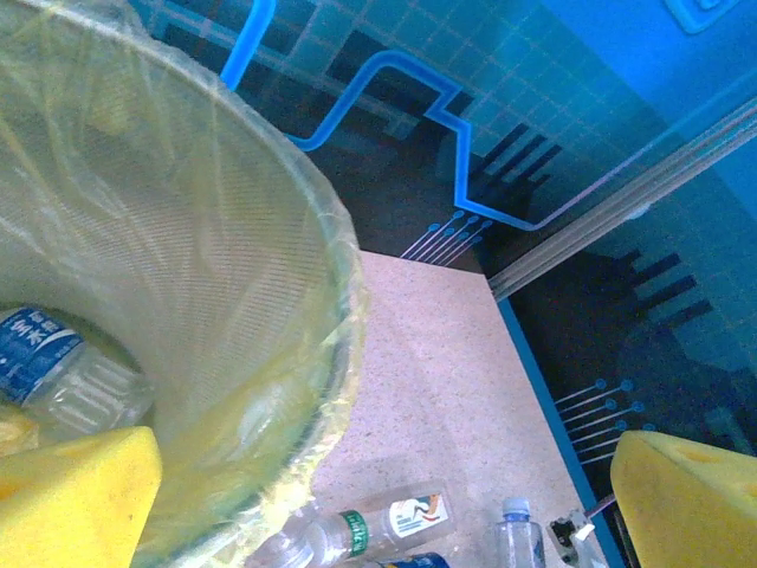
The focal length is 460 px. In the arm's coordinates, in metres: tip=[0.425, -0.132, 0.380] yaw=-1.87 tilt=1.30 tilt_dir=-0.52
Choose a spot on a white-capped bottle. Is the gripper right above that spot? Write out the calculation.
White-capped bottle: pixel (56, 375)
Where the gripper would land: (217, 538)
Error right in the image ≈ -0.071 m
Error up in the image ≈ 0.134 m
Image right, in the arm's axes = (cos(yaw), sin(yaw)) = (cos(-1.87), sin(-1.87)) = (-0.295, -0.956)
Image up, in the arm's axes = (-sin(yaw), cos(yaw)) = (0.956, -0.295)
Move = error right × image right + error up × image up = -0.071 × (-0.295, -0.956) + 0.134 × (0.956, -0.295) = (0.149, 0.028) m
Goal = tip + move = (0.425, -0.132) + (0.149, 0.028) = (0.574, -0.104) m
Distance to move = √(0.149² + 0.028²) = 0.152 m
Lined up (within 0.02 m)? 0.152 ≥ 0.02, so no
